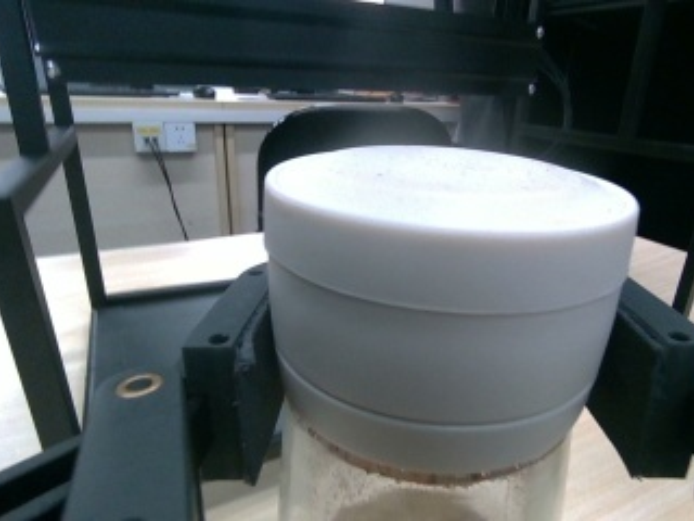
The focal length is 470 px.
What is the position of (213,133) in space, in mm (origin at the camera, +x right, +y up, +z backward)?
(-413, 396, -1505)

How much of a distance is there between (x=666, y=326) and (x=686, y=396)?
0.011 meters

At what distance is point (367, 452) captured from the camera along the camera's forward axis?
0.068 metres

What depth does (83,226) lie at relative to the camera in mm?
358

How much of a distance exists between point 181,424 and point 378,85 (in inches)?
13.73

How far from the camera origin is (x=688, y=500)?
208 mm

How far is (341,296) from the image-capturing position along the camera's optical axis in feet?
0.201

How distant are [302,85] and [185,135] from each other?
123.4 cm

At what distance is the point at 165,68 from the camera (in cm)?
31.1

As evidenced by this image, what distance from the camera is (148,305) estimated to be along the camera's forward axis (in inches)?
15.15

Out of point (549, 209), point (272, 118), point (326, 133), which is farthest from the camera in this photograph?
point (272, 118)

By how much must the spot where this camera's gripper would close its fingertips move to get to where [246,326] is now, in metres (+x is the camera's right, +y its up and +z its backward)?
(-0.034, -0.003, 0.034)

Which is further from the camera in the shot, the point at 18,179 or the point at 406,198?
the point at 18,179

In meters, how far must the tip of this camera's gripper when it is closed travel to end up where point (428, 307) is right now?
0.056

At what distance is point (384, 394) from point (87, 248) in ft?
1.183

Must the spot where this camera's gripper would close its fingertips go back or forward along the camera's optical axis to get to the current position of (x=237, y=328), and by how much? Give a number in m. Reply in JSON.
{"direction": "back", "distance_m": 0.036}

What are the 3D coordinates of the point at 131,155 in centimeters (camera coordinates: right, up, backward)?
(-62.5, 30.6, -141.9)

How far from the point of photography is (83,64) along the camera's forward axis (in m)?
0.294

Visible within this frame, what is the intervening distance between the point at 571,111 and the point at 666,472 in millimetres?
1664

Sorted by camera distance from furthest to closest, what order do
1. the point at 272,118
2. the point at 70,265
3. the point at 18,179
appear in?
the point at 272,118 > the point at 70,265 > the point at 18,179

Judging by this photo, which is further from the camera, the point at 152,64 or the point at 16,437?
the point at 152,64

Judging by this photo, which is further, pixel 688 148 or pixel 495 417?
pixel 688 148

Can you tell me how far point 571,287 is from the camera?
0.192ft

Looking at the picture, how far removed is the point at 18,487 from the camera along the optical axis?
6.3cm

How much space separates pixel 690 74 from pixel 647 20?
1.007 m

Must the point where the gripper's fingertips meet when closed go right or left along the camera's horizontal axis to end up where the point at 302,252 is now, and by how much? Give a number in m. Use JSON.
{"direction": "left", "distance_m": 0.024}

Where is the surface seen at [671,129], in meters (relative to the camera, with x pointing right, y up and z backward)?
(0.869, 0.352, -1.196)
